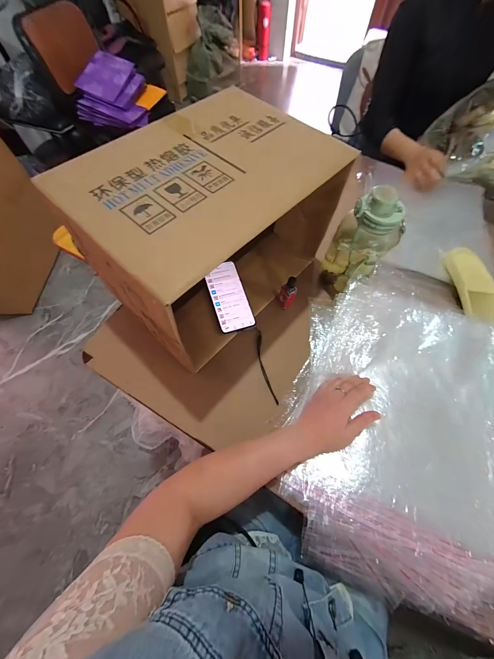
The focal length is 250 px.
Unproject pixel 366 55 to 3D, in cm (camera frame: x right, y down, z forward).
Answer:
(50.1, -115.0, 103.0)

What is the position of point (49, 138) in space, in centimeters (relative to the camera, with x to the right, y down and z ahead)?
(-152.4, -147.5, 189.8)

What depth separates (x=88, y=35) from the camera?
122.4 cm

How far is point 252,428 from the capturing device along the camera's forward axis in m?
0.426

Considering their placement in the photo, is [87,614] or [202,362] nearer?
[87,614]

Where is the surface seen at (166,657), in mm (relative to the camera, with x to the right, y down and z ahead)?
(-54, 218, 163)

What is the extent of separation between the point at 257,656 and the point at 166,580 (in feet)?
0.338

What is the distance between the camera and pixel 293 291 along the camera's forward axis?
498 mm

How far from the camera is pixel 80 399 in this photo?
1138 mm

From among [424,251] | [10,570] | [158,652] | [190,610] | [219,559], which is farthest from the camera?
[10,570]

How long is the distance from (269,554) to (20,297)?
1.740m

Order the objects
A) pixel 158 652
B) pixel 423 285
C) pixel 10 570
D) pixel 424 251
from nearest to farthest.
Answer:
pixel 158 652 < pixel 423 285 < pixel 424 251 < pixel 10 570

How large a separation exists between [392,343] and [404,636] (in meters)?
0.527

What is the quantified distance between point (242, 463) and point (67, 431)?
1038 millimetres

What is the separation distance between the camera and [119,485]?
0.981 metres

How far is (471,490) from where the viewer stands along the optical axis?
36.2 cm

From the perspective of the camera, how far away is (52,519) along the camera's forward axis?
0.944 meters

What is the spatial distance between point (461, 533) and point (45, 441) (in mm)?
1354

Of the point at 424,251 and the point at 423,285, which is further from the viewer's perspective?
the point at 424,251

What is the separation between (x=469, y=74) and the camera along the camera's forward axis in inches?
27.96

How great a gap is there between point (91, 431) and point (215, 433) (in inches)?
36.05

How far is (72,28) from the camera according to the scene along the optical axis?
1.167 metres
